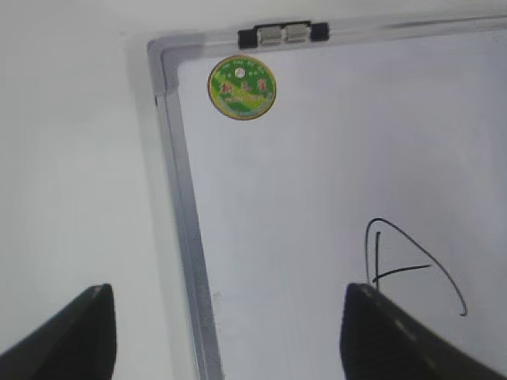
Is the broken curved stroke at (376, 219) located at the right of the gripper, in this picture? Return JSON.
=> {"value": true}
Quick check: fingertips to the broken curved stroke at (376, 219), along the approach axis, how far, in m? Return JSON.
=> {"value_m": 0.214}
